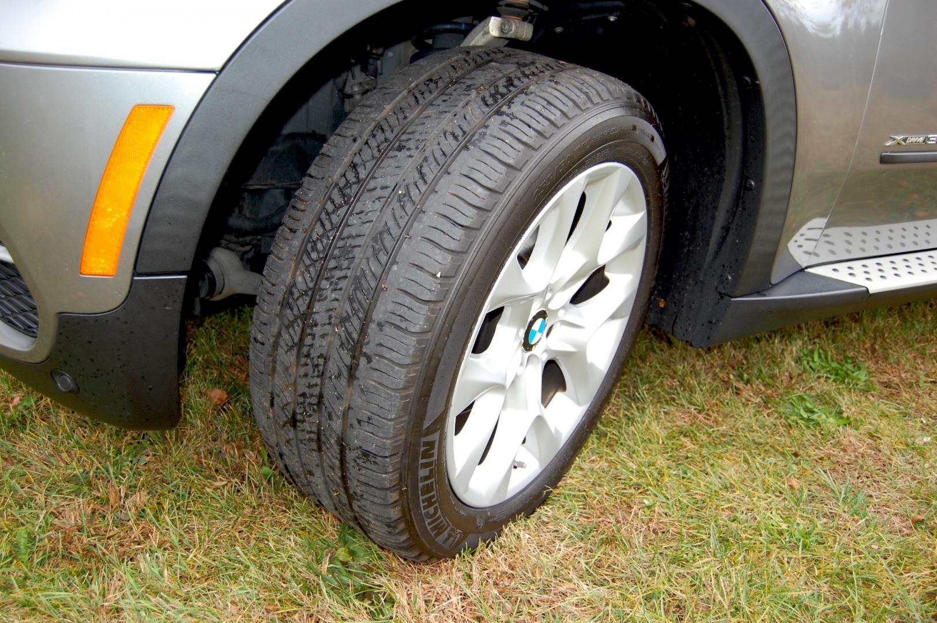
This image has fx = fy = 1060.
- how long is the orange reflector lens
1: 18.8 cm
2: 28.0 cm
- 1
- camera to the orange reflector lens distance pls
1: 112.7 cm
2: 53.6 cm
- 1
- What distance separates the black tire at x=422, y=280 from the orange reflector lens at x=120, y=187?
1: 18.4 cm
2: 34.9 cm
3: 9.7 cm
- 2
